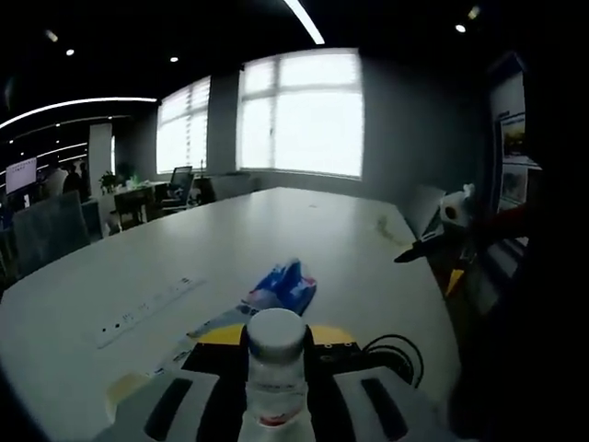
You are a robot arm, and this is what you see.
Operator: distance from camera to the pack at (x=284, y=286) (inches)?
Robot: ~14.8 in.
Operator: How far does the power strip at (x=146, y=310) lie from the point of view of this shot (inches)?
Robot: ~11.5 in.
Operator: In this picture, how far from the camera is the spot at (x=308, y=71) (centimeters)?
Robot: ~183.9 cm.
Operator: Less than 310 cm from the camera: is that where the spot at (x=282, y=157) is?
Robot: Yes.
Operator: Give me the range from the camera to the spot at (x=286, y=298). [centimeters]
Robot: ~35.8 cm.
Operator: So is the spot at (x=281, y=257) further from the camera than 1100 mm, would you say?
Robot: No.
